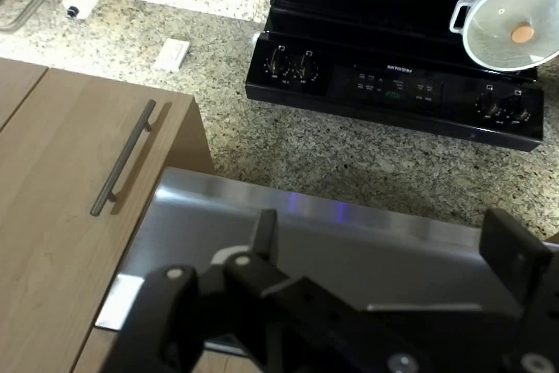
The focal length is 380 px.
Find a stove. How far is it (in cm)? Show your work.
Pixel: (361, 60)
Edge pixels: (262, 33), (537, 85)
Apparent size = √((537 - 262)² + (85 - 33)²) = 280 px
True size ≈ 76.8 cm
Depth = focal length · true size / apparent size = 380 · 76.8 / 280 = 104.2 cm
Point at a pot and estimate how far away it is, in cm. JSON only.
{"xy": [517, 32], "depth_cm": 85.9}
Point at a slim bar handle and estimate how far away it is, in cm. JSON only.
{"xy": [105, 196], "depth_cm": 52.1}
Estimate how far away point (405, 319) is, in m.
0.094
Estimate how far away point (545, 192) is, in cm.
101.4
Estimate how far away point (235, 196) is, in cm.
41.0
